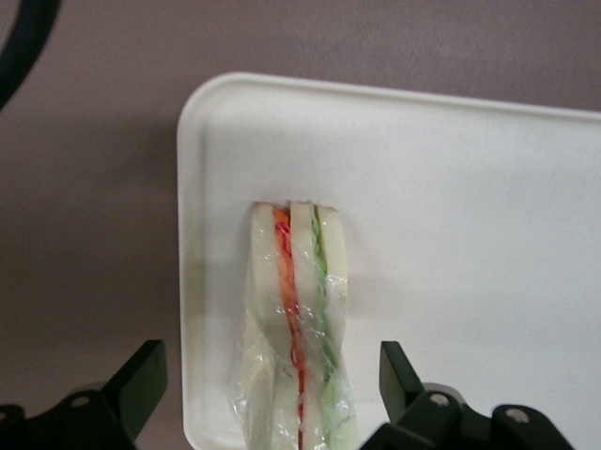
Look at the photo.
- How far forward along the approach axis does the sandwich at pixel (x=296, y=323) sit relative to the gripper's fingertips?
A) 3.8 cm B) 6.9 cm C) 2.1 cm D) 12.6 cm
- C
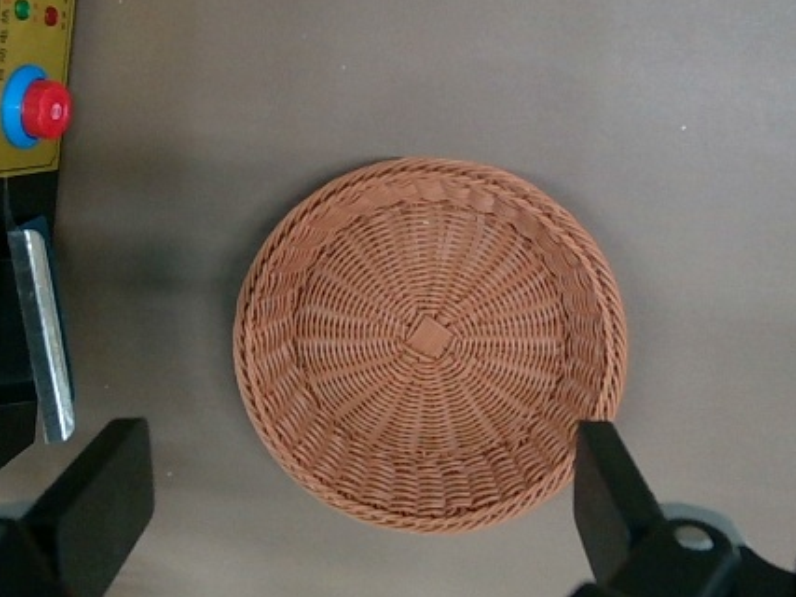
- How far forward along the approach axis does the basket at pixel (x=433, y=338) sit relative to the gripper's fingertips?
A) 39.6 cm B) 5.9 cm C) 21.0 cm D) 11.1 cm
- A
